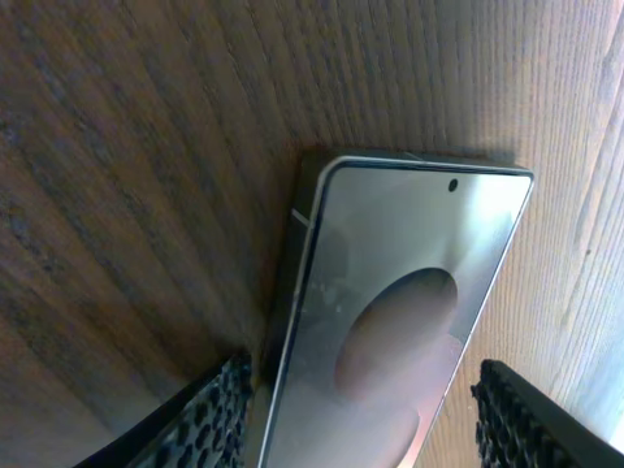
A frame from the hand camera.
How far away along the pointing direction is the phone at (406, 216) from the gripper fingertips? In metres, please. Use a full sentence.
The fingertips would come level with the phone at (406, 216) after a forward move of 0.02 m.

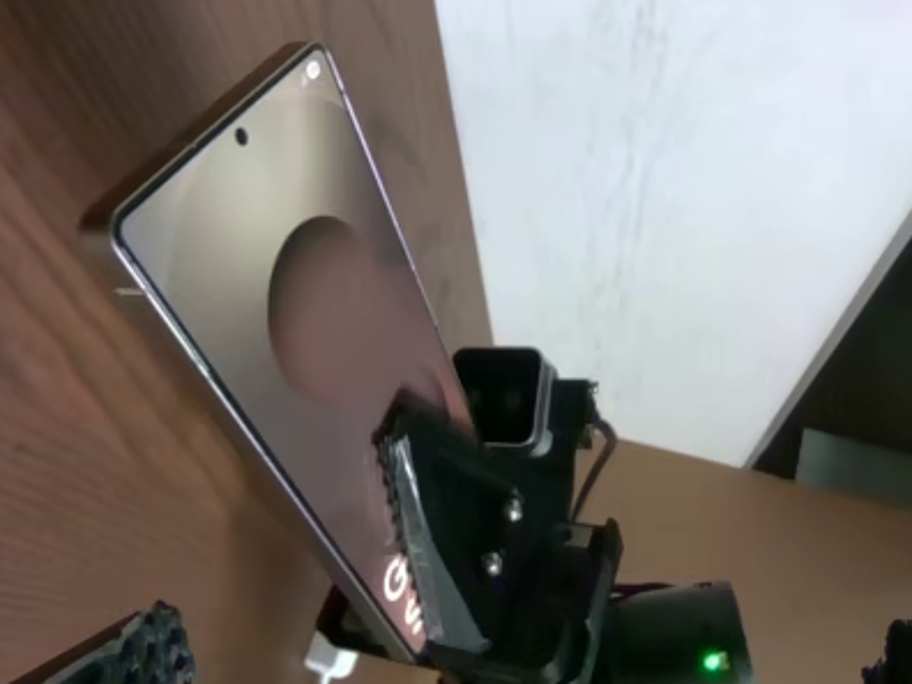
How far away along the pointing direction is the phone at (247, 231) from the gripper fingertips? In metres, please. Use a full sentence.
The fingertips would come level with the phone at (247, 231) after a forward move of 0.08 m.

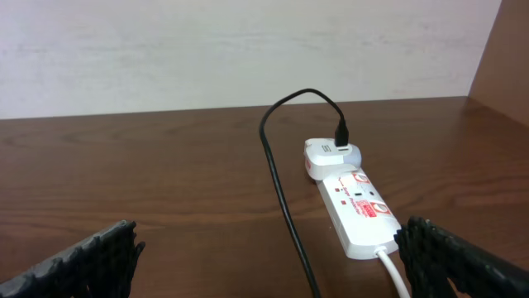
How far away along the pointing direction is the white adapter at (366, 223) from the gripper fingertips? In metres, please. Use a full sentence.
The fingertips would come level with the white adapter at (366, 223) after a forward move of 0.15 m.

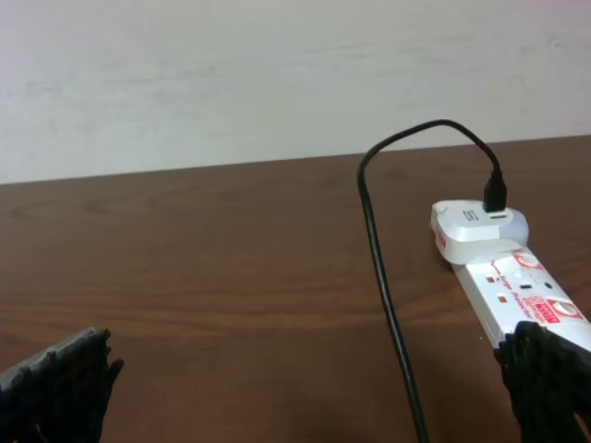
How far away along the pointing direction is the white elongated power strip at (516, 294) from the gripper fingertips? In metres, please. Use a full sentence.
The fingertips would come level with the white elongated power strip at (516, 294) after a forward move of 0.17 m.

